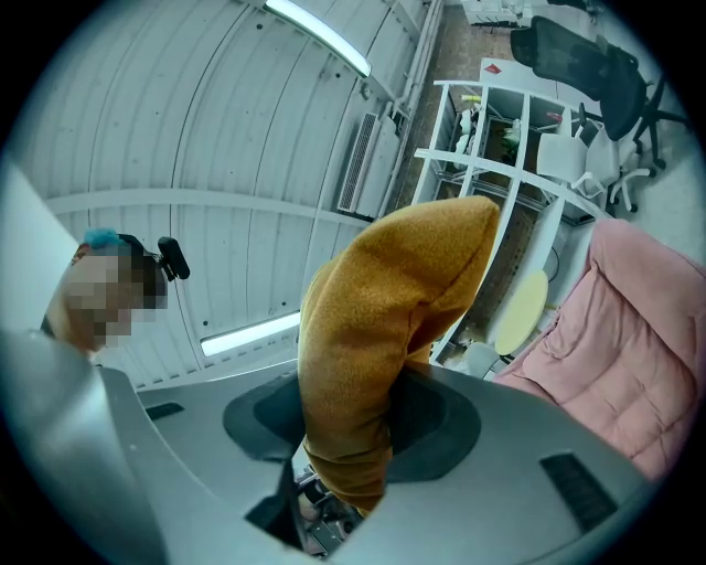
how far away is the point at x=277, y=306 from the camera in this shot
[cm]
roughly 222.8 cm
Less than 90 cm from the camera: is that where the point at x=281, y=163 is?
no
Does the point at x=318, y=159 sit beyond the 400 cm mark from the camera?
no
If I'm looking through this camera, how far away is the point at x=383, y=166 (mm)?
roughly 2072 mm
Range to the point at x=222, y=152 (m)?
roughly 1.005 m
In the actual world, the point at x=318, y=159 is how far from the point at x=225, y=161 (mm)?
roughly 1021 mm
